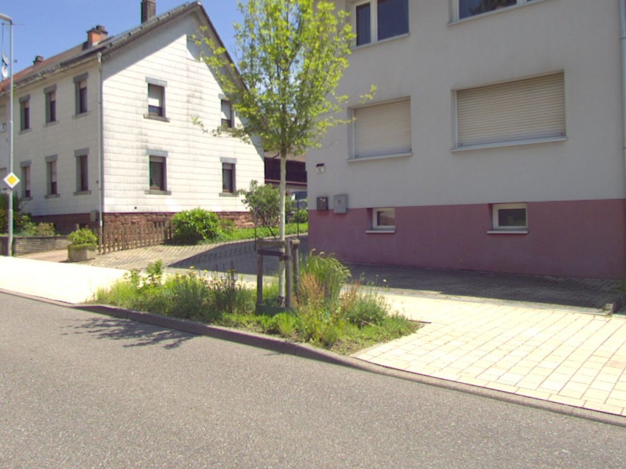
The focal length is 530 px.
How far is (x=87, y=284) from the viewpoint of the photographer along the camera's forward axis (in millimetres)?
10817

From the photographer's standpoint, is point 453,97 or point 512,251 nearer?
point 512,251

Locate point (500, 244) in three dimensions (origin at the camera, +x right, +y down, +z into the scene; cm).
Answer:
(378, 17, 1130)

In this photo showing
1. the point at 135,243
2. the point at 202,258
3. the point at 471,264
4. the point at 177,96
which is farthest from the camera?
the point at 177,96

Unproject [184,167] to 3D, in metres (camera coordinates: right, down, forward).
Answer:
(-5.66, -2.87, 22.95)

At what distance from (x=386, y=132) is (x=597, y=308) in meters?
6.55

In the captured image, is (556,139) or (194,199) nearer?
(556,139)

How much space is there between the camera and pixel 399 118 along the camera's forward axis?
1284cm

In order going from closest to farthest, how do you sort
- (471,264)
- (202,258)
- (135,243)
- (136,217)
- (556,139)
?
(556,139), (471,264), (202,258), (135,243), (136,217)

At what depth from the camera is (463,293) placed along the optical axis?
927 cm

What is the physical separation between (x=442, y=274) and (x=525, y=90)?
403cm

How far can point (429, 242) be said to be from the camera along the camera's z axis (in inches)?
481

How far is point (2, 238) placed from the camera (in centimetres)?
1913

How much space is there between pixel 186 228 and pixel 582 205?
473 inches

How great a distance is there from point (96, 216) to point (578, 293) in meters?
16.7

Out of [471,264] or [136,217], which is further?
[136,217]

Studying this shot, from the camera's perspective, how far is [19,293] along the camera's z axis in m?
9.71

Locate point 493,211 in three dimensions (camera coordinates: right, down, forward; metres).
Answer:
(3.77, -0.48, 11.61)

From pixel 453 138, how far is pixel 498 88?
134cm

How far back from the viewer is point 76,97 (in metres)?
21.0

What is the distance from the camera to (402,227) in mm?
12595

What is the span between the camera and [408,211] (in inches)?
491

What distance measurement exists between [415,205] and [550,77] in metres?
3.67
